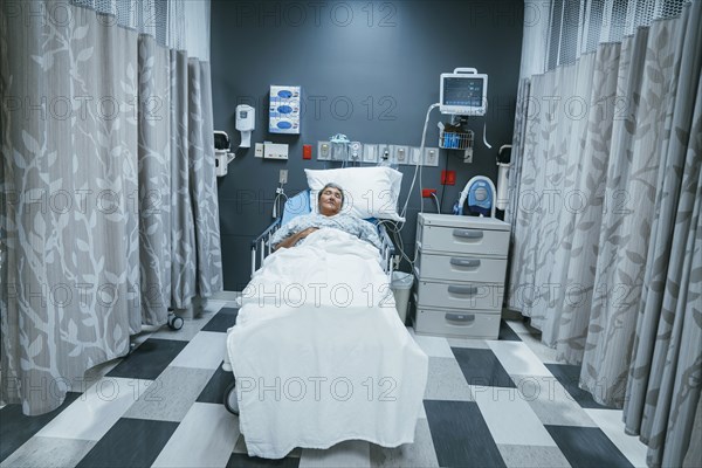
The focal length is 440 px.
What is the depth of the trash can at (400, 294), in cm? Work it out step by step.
Endpoints: (410, 273), (401, 320)
Physical size ≈ 32.6 cm
Apparent size = √((410 − 401)² + (320 − 273)²) = 48 px
Distance = focal length × physical size / apparent size = 440 × 32.6 / 48 = 298.8 cm
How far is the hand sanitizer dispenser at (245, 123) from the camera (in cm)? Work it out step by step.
Endpoints: (245, 104), (245, 148)
Physical size ≈ 32.6 cm
Apparent size = 148 − 104 = 44 px
Distance = focal length × physical size / apparent size = 440 × 32.6 / 44 = 326.0 cm
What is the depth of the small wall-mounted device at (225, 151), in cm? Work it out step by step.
Endpoints: (221, 130), (223, 176)
Physical size ≈ 34.9 cm
Apparent size = √((223 − 221)² + (176 − 130)²) = 46 px
Distance = focal length × physical size / apparent size = 440 × 34.9 / 46 = 333.8 cm
